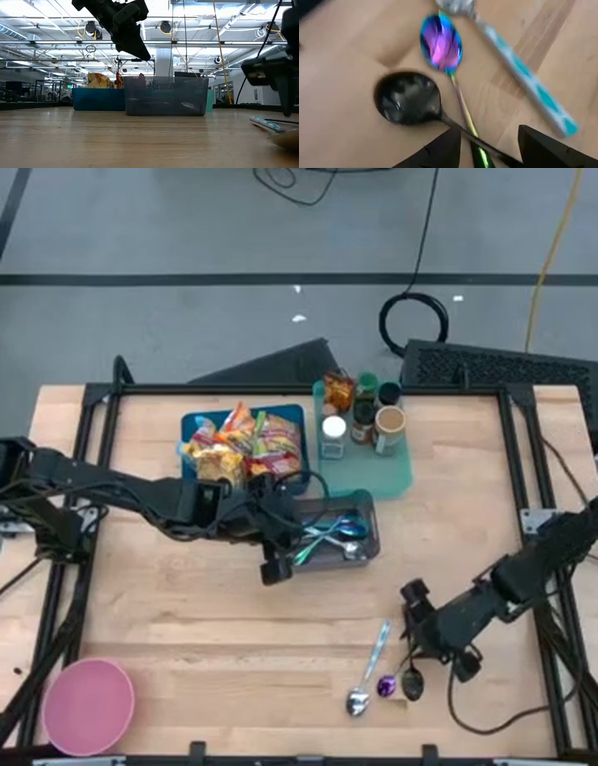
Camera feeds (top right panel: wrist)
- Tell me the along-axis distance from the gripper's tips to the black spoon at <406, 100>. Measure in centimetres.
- 1.4 cm.
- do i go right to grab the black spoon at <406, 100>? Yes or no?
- No.
